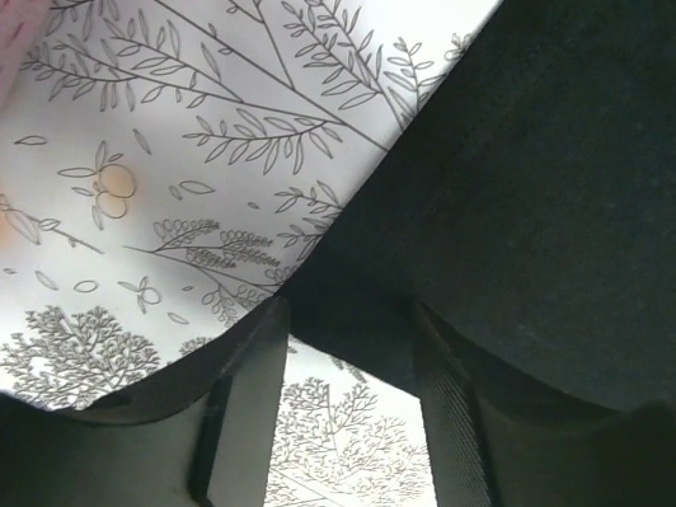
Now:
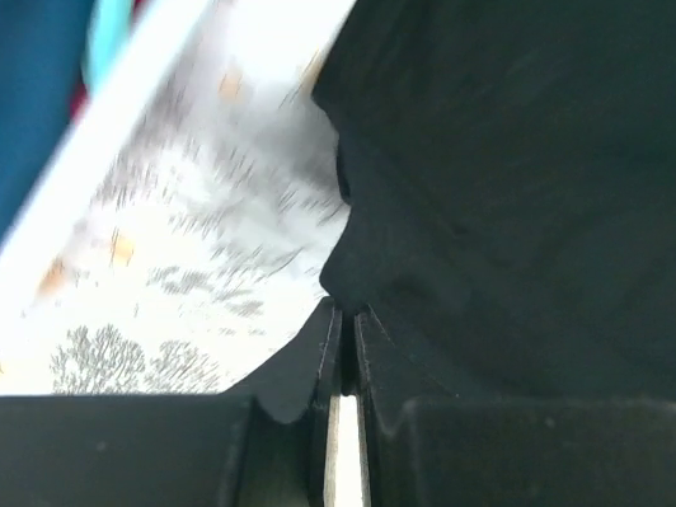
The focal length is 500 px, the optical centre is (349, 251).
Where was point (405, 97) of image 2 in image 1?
out of view
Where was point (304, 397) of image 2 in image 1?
on the gripper
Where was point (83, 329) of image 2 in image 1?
[54, 312]
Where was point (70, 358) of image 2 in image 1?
[37, 354]
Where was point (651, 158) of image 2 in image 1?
out of view
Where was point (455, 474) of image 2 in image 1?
on the gripper
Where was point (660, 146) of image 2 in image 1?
out of view
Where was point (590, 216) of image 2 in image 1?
out of view
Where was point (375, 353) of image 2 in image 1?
on the gripper
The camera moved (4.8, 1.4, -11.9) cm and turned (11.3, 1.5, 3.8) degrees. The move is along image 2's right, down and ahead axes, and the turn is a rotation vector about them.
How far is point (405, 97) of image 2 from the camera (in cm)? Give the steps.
In image 1: out of view, so can't triangulate
Depth ≈ 23.5 cm
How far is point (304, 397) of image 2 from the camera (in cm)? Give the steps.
In image 1: it moves with the camera, so can't triangulate
Depth ≈ 8.0 cm
